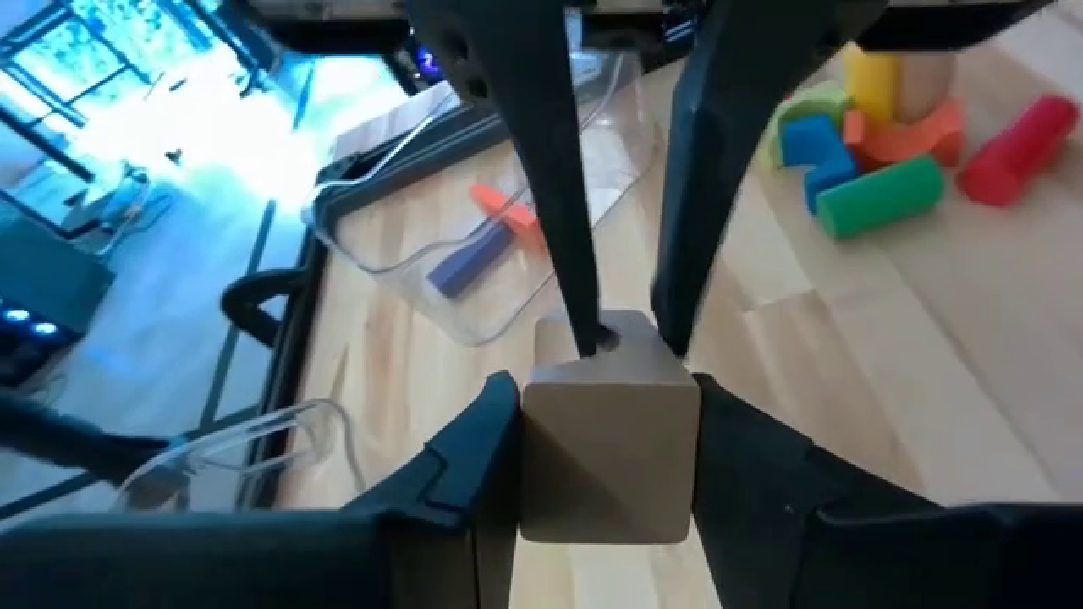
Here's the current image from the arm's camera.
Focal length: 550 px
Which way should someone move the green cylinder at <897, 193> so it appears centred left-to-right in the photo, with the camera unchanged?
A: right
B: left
B: left
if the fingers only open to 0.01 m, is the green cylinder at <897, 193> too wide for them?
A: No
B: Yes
B: Yes
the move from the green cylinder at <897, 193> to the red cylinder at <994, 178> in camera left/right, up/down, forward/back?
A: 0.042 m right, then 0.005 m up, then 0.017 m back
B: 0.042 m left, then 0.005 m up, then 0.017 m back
A: 0.042 m right, then 0.005 m up, then 0.017 m back
